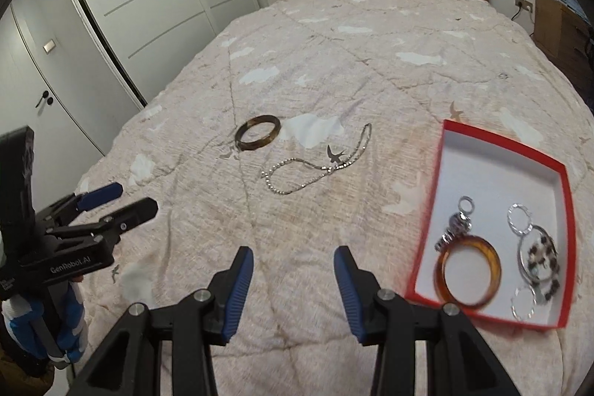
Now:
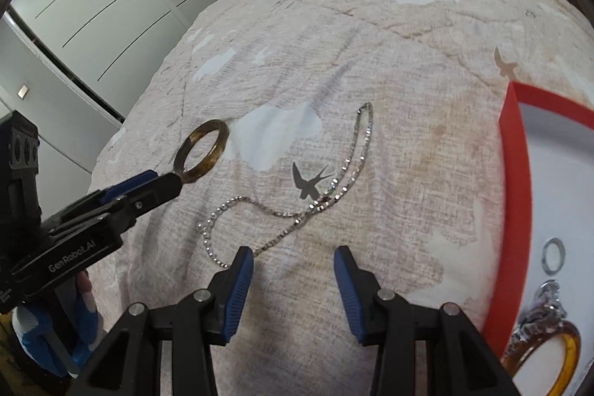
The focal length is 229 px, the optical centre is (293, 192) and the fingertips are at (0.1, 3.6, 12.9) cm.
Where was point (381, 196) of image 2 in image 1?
[371, 164]
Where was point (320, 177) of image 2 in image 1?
[342, 154]
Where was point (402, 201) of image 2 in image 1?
[382, 167]
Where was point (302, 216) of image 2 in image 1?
[331, 169]
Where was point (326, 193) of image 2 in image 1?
[344, 161]
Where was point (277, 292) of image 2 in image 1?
[316, 203]
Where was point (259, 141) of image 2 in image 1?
[306, 132]
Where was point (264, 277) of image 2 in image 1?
[309, 194]
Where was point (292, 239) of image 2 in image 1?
[325, 179]
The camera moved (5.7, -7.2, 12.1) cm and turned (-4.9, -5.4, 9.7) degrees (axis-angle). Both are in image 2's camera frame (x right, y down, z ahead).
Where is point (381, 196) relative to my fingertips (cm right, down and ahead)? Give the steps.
In image 1: (371, 164)
Lens distortion: small
Corrected for the turn = (371, 164) rotated by (4.9, 5.4, -9.7) degrees = (389, 127)
Shift in y = 127 − 196 = -69 px
Pixels from centre = 127 − 192 = -65 px
Depth = (focal length × move down − pixels from centre × move ahead) ÷ shift = (229 × (-7.2) − (-65) × 12.1) ÷ (-69) = (-1648.8 − (-786.5)) ÷ (-69) = -862.3 ÷ (-69) = 12.5 cm
Right of the camera ≈ 5.1 cm
Down from the camera ≈ 0.2 cm
Offset = (right, down, depth) − fingertips = (5.1, 0.2, 12.5) − (0.1, 3.6, 12.9) = (5.0, -3.4, -0.4) cm
Is that point where the fingertips would close? no
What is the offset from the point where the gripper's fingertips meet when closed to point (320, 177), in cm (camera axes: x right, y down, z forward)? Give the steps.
In image 1: (342, 154)
Lens distortion: small
Corrected for the turn = (342, 154) rotated by (4.9, 5.4, -9.7) degrees = (357, 122)
Shift in y = 122 − 177 = -55 px
Pixels from centre = 122 − 192 = -70 px
Depth = (focal length × move down − pixels from centre × move ahead) ÷ shift = (229 × (-7.2) − (-70) × 12.1) ÷ (-55) = (-1648.8 − (-847)) ÷ (-55) = -801.8 ÷ (-55) = 14.6 cm
Right of the camera = (x − centre x) × depth ÷ focal length = (320 − 293) × 14.6 ÷ 229 = 1.7 cm
Down from the camera = (y − centre y) × depth ÷ focal length = (177 − 192) × 14.6 ÷ 229 = -1.0 cm
Offset = (right, down, depth) − fingertips = (1.7, -1.0, 14.6) − (0.1, 3.6, 12.9) = (1.6, -4.6, 1.7) cm
Is that point where the fingertips would close? no
